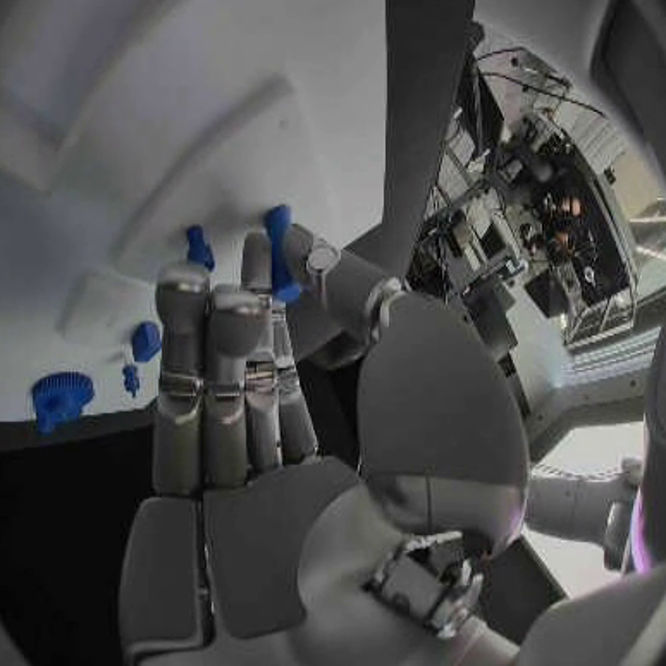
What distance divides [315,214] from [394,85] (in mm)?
89

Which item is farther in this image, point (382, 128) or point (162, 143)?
point (382, 128)

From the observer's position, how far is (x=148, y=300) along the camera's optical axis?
0.125 meters

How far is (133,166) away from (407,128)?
16.4cm

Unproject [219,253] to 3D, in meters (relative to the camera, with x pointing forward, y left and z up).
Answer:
(0.135, 0.073, 0.041)

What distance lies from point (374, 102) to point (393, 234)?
18.5cm

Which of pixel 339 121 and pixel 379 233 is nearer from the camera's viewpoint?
pixel 339 121

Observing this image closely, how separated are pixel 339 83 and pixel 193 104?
2.62 inches

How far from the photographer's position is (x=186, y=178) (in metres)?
0.081

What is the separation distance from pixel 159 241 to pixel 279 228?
0.068m

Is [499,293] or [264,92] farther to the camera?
[499,293]

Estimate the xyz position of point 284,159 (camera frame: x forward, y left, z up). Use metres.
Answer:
(0.106, 0.025, 0.073)

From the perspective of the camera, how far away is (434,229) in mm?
1133

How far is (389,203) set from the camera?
211 millimetres

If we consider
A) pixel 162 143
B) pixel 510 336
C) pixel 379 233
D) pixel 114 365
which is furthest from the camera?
pixel 510 336

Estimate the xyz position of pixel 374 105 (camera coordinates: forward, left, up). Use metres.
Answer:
(0.104, -0.024, 0.102)

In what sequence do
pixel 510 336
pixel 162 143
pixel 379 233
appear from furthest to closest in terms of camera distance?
pixel 510 336 → pixel 379 233 → pixel 162 143

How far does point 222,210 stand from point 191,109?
5.2 cm

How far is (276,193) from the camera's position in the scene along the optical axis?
0.400 ft

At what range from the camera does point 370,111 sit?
0.349 ft

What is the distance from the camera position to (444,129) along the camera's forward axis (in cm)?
15.0

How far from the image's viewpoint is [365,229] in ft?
0.748

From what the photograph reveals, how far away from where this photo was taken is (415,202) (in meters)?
0.234
